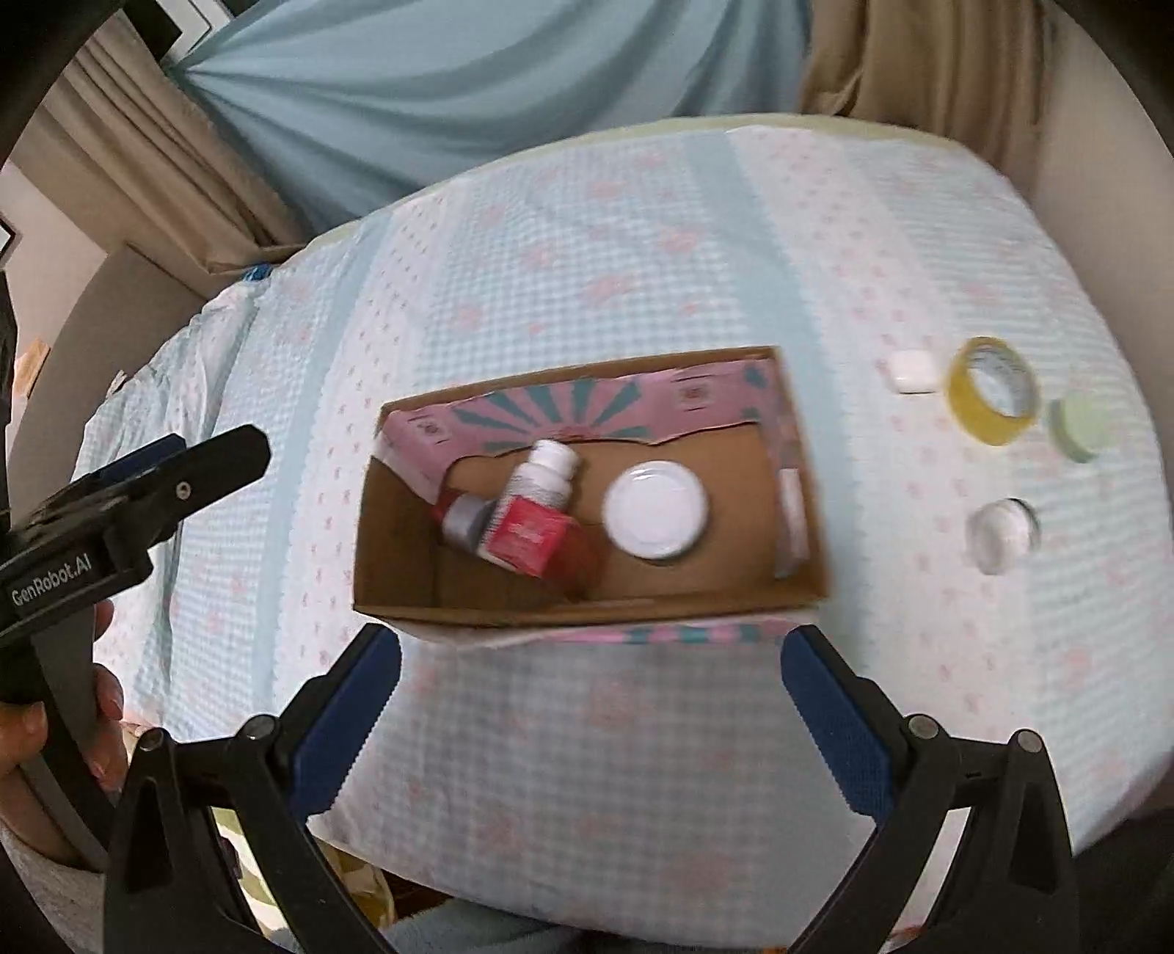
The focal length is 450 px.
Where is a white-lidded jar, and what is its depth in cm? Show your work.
Position in the image: (655, 508)
Edge pixels: (601, 511), (709, 511)
Size in pixels = 709 − 601 = 108 px
Physical size ≈ 7.4 cm
Depth = focal length × physical size ÷ size in pixels = 450 × 7.4 ÷ 108 = 30.8 cm
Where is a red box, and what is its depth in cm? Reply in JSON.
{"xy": [527, 540], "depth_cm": 27.2}
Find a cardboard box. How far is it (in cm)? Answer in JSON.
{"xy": [400, 588], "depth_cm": 34.2}
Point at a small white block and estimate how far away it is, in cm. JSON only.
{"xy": [912, 371], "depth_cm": 31.1}
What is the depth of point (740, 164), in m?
0.449
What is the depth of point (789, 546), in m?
0.267
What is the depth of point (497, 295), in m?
0.481
